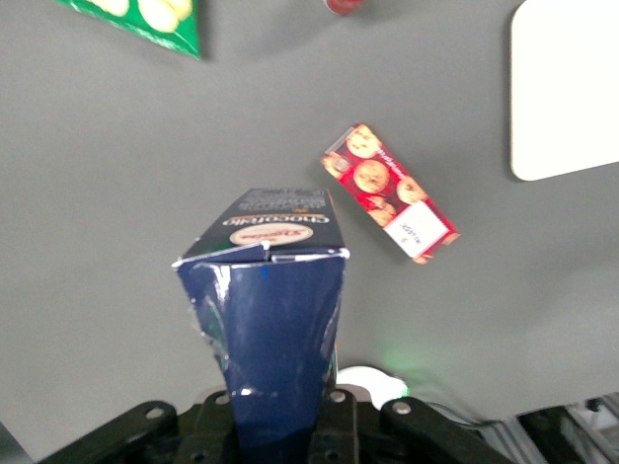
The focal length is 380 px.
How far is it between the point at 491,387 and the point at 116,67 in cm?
78.2

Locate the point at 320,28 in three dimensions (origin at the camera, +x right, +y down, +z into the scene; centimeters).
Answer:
(1.3, -24.1, 45.4)

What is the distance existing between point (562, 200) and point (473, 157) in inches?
6.52

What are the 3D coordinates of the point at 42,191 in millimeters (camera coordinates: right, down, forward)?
(-358, -55, 516)

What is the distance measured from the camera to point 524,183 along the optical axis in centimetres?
55.3

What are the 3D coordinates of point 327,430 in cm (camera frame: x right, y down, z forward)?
(0.4, 4.9, 9.3)

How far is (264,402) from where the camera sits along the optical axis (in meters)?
0.094

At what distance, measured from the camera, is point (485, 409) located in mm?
715

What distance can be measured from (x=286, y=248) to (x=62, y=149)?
0.528 m

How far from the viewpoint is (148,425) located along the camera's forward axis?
0.103 metres

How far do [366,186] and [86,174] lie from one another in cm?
36.8

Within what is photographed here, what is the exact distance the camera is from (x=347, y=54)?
46.6 centimetres

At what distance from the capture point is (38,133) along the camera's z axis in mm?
486

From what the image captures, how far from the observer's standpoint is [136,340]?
61.3 centimetres

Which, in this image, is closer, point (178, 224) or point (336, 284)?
point (336, 284)

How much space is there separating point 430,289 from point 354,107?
31.5cm

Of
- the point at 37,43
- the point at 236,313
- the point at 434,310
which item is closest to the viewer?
the point at 236,313

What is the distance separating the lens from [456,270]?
604 millimetres

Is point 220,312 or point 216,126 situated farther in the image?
point 216,126

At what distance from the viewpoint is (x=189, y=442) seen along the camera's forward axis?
89mm

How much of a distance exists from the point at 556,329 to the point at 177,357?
654 mm

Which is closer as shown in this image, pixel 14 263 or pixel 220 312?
pixel 220 312

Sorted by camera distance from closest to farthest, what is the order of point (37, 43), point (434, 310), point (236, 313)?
point (236, 313) < point (37, 43) < point (434, 310)
